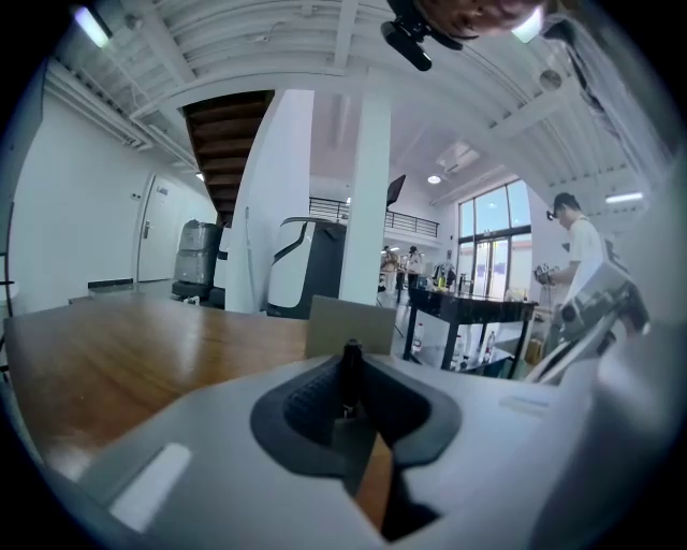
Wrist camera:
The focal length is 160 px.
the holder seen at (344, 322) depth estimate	14.1 centimeters.
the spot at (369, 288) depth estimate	94.0 centimeters.
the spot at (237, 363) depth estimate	23.5 centimeters.
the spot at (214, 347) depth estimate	26.2 centimeters.
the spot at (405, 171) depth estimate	569.8 centimeters.
